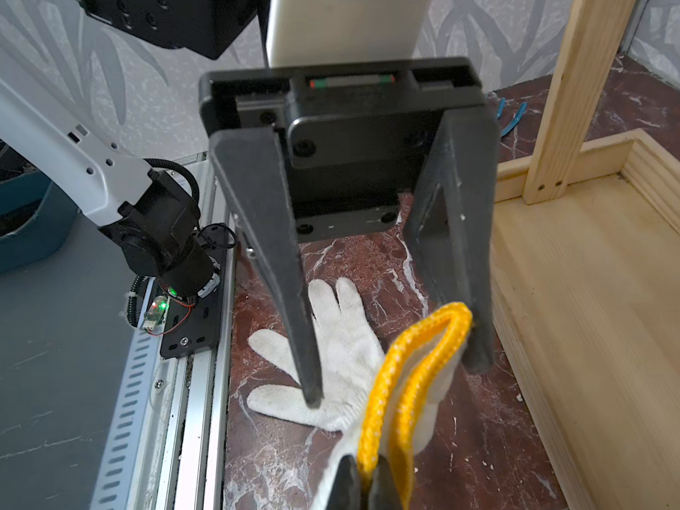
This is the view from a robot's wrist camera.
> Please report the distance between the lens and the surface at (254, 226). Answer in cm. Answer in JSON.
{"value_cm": 10.4}
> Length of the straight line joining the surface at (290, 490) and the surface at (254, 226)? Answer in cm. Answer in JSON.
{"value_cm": 28.5}
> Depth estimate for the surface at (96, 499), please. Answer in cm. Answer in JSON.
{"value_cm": 33.4}
